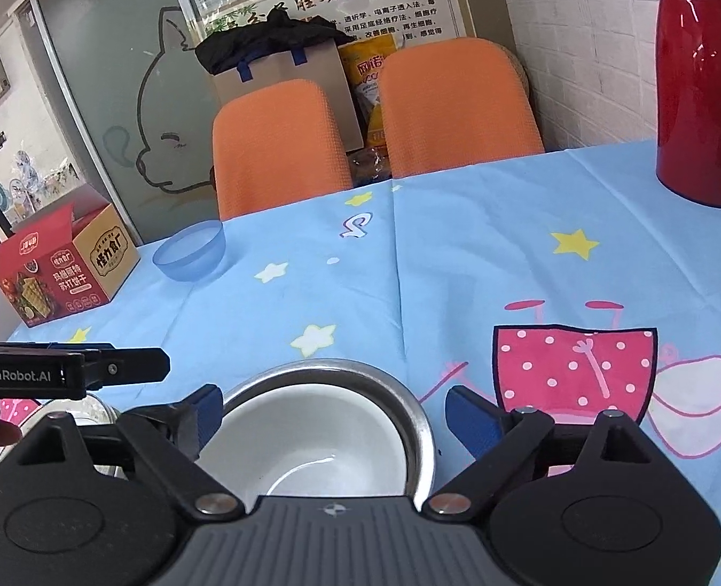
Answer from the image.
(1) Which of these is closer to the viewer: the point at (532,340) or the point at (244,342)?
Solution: The point at (532,340).
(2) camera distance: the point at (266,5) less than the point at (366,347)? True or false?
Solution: False.
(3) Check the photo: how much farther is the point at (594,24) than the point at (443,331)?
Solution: About 27.0 centimeters.
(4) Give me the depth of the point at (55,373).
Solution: About 13.0 centimeters.
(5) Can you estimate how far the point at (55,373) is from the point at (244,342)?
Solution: About 20.9 centimeters.
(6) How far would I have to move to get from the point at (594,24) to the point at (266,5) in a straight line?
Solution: About 102.8 centimeters.
